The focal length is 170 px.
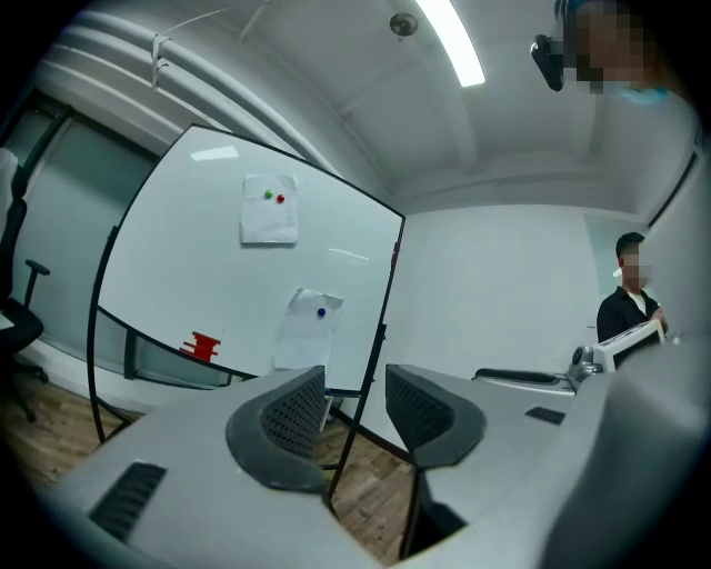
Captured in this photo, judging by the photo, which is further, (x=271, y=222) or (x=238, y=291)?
(x=271, y=222)

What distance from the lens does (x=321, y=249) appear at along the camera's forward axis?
0.640m

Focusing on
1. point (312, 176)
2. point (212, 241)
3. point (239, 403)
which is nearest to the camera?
point (239, 403)

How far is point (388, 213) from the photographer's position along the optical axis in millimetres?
811

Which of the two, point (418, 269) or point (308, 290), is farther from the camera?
point (418, 269)

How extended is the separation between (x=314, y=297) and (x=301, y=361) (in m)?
0.243

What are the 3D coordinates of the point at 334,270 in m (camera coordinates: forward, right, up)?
(0.656, -0.087, 0.052)

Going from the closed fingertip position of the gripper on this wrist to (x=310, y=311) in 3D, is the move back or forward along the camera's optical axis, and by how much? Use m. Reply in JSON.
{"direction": "forward", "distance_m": 0.488}

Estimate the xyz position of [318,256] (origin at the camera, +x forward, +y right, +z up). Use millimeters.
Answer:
(631, -149, 107)

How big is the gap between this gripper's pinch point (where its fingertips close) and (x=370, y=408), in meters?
1.731

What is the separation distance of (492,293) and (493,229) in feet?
2.131

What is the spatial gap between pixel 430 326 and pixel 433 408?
1.491 m

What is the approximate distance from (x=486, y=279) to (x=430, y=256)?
0.595 m

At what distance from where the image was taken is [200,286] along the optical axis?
43.6 centimetres

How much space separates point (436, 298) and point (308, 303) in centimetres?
123.8

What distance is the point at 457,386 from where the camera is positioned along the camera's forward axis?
0.070 meters

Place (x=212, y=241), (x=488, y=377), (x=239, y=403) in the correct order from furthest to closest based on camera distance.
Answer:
(x=212, y=241)
(x=488, y=377)
(x=239, y=403)

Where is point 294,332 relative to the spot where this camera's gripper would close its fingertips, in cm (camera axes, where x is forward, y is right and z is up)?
(45.5, -22.9, -12.2)

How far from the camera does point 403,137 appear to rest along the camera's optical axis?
5.547ft

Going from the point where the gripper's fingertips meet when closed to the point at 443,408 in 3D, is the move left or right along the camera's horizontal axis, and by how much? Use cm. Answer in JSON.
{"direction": "right", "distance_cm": 2.9}

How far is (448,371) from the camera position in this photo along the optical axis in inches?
45.26

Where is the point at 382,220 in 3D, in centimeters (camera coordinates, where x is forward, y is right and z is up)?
(78.9, 12.7, 31.1)

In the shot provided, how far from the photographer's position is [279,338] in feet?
1.767

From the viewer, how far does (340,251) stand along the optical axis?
2.212 ft

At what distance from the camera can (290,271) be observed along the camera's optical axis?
57.9cm

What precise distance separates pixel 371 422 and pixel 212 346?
5.146 feet

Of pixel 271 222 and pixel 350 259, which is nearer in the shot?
pixel 271 222
